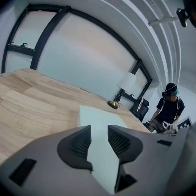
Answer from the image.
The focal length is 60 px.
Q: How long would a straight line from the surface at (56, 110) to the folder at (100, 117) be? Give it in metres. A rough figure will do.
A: 0.18
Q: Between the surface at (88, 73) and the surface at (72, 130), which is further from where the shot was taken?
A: surface at (88, 73)
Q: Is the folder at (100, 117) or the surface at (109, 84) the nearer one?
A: folder at (100, 117)
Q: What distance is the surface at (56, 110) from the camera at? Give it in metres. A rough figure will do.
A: 0.21
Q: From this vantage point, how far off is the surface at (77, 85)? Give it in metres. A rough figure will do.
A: 0.92
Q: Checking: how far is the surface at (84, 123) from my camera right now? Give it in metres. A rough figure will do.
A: 0.16
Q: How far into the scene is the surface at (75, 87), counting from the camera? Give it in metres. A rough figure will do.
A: 0.53
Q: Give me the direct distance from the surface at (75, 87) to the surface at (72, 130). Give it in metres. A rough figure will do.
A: 0.51
